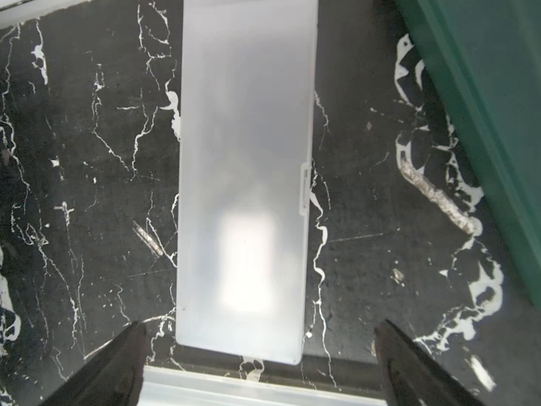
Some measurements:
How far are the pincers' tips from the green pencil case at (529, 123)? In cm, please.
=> roughly 14.4 cm
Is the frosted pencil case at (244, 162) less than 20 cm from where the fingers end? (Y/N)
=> Y
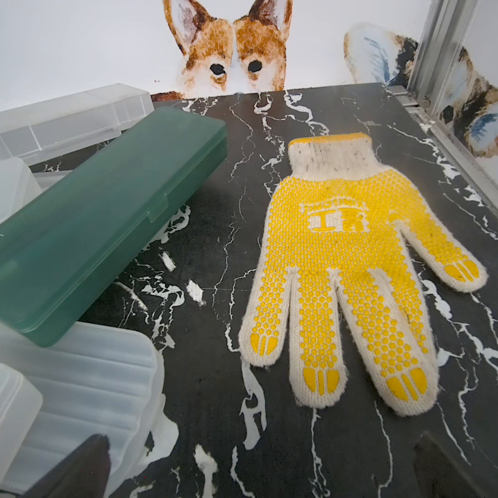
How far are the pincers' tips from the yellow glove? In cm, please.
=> roughly 13.1 cm
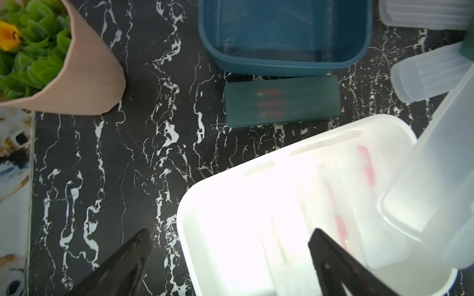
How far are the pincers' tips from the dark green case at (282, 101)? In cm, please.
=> roughly 23.0 cm
